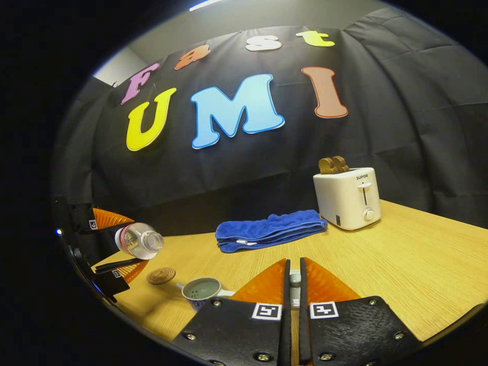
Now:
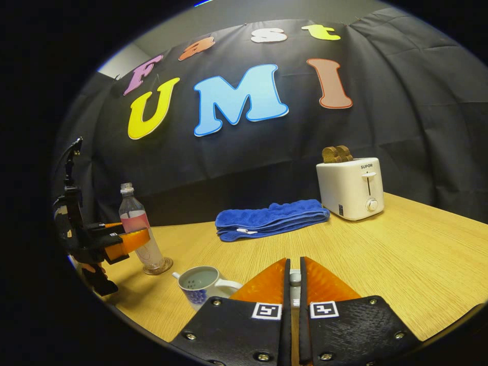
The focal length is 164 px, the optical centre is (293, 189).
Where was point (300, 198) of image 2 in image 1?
[298, 209]
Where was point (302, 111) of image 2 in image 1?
[298, 122]
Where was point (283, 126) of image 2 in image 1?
[279, 138]
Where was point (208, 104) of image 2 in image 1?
[205, 116]
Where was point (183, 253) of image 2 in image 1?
[185, 264]
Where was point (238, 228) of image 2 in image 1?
[238, 240]
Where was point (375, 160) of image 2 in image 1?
[371, 170]
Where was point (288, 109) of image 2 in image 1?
[284, 121]
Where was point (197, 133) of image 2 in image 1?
[195, 145]
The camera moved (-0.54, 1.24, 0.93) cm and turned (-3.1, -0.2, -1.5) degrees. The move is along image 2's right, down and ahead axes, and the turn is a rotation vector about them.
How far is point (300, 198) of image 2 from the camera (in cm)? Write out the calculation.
In image 1: (298, 209)
Lens distortion: small
Without the rotation = (298, 209) rotated by (3.1, 0.2, 1.5) degrees = (298, 200)
Parallax in x = 298 - 300 = -2 px, too small to triangulate
Estimated depth ≈ 62.9 cm
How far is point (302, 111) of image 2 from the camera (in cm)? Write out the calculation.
In image 1: (298, 122)
Lens distortion: too large to triangulate
Estimated depth ≈ 57.7 cm
